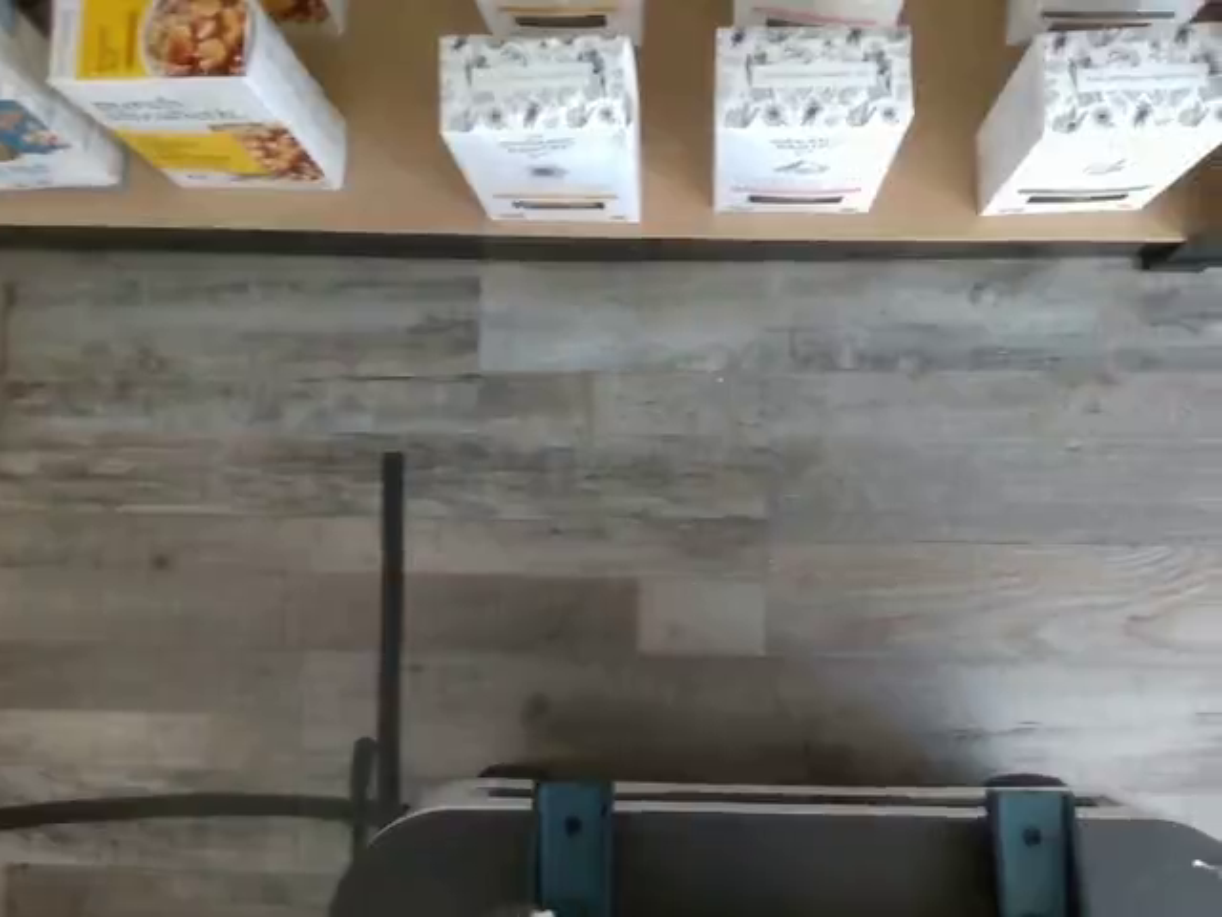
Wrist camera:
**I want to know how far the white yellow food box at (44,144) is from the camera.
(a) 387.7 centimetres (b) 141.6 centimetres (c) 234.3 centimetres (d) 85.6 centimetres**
d

